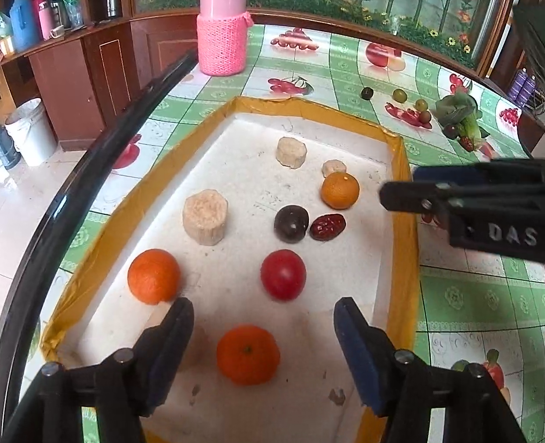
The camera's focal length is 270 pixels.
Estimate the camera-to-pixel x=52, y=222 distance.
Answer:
About 18.1 centimeters
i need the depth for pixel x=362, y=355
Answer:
About 7.9 centimeters
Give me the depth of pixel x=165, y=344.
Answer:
About 7.9 centimeters
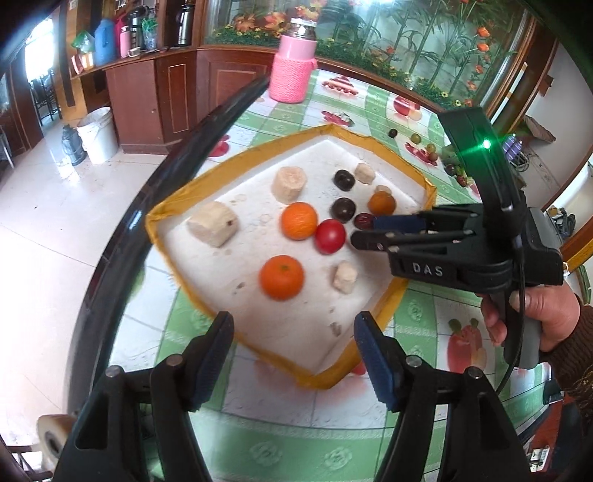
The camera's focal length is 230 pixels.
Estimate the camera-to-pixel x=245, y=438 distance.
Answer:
About 12.3 centimeters
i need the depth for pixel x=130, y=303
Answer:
About 15.2 centimeters
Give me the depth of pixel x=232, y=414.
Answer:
About 13.1 centimeters
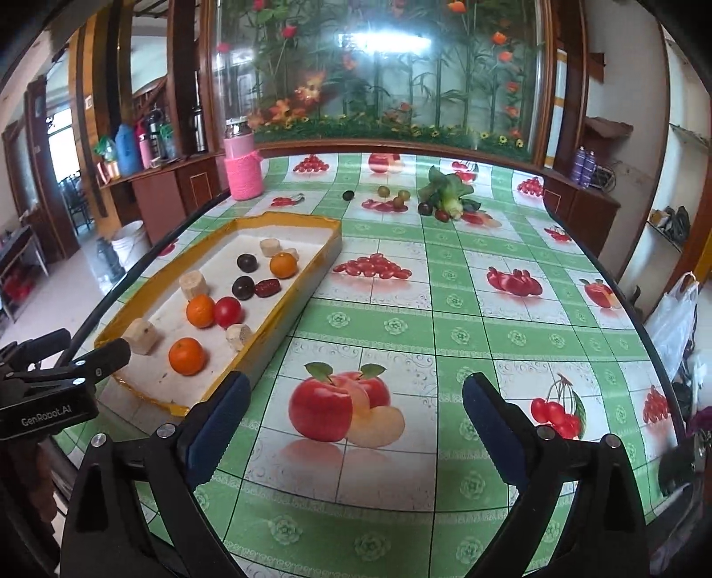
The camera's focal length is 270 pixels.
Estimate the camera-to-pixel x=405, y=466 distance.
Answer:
About 16.3 centimeters
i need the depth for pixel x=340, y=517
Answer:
About 13.5 centimeters
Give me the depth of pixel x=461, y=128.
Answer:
About 113.8 centimeters
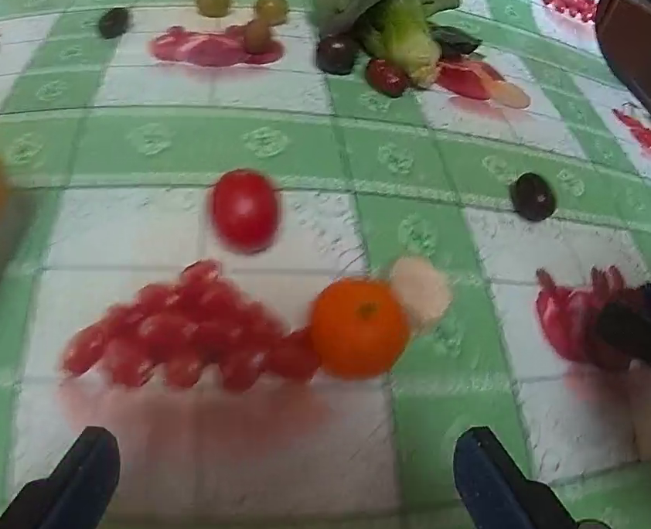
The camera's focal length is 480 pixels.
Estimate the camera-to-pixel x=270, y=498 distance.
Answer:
About 13.8 centimeters
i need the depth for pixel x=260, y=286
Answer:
About 18.3 centimeters
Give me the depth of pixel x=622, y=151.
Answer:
About 32.7 centimeters
